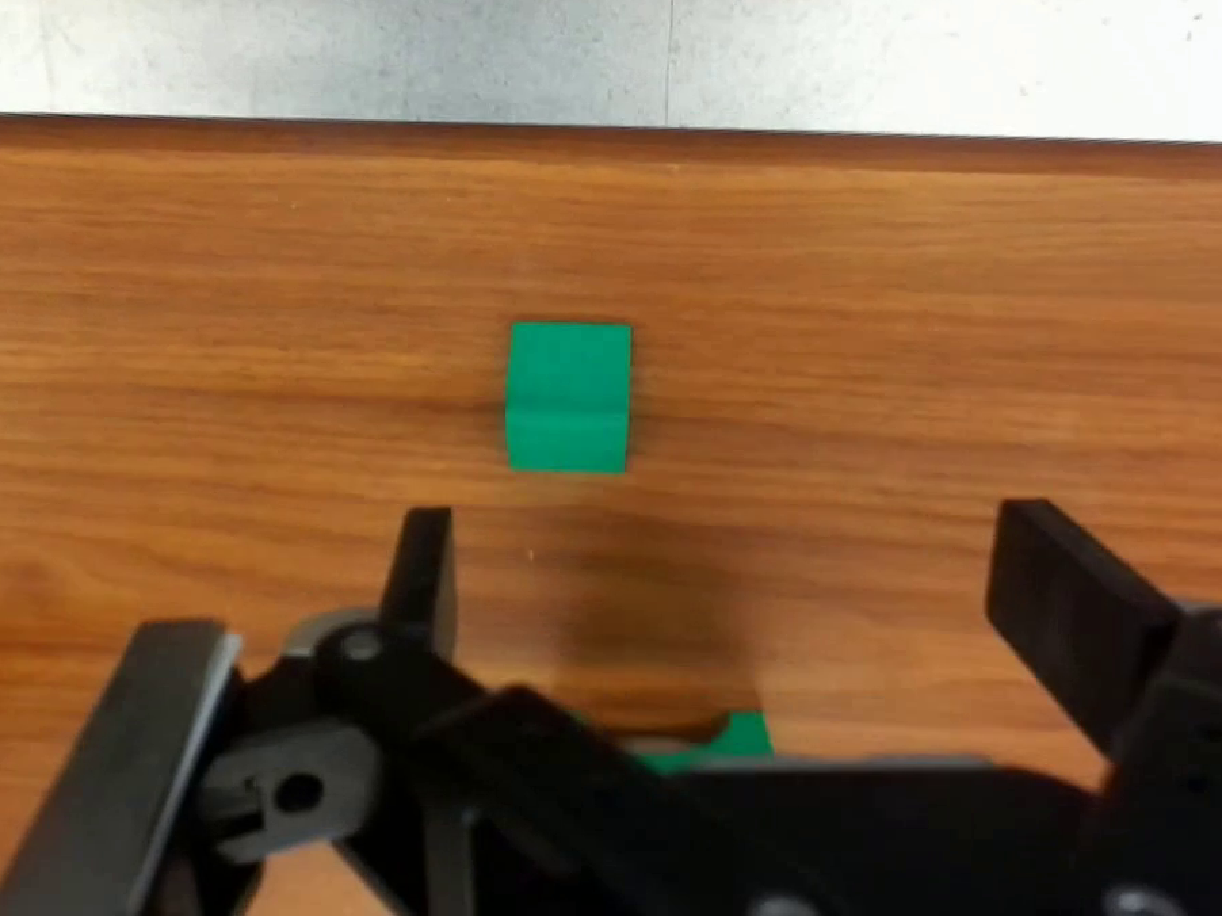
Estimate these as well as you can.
[request] How wide should I open the fingers to get around the block located at column 569, row 397?
[reply] Maybe 1.2 inches.
[request] what depth is the block located at column 569, row 397 at
[reply] Somewhere near 9.3 inches.
